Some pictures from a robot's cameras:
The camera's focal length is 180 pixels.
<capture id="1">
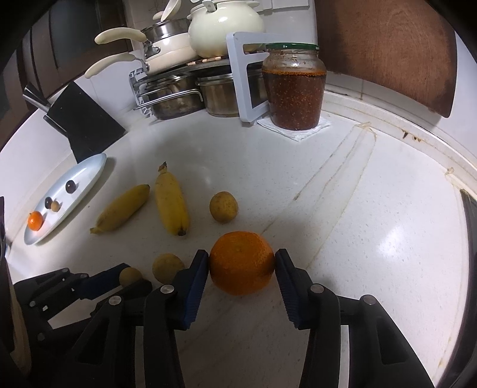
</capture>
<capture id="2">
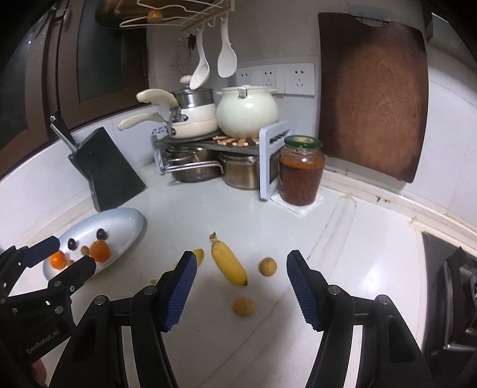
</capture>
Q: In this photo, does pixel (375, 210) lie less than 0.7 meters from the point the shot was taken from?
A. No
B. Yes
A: B
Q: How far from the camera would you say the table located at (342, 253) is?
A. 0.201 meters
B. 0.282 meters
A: B
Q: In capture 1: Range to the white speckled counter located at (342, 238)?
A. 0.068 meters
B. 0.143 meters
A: B
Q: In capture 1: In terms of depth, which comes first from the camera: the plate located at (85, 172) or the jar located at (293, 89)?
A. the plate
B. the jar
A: B
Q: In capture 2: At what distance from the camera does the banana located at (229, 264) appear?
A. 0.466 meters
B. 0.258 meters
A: B
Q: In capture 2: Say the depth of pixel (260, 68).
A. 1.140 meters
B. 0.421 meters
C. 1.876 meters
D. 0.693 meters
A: B
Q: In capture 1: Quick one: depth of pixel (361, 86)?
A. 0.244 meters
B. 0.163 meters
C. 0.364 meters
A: A
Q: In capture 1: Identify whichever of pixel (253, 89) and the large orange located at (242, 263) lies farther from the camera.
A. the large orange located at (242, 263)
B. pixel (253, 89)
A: B
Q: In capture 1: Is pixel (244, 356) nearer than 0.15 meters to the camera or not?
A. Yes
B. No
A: A
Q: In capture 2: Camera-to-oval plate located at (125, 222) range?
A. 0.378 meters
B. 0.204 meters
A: A
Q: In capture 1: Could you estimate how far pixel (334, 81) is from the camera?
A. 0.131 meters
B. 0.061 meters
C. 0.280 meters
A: C
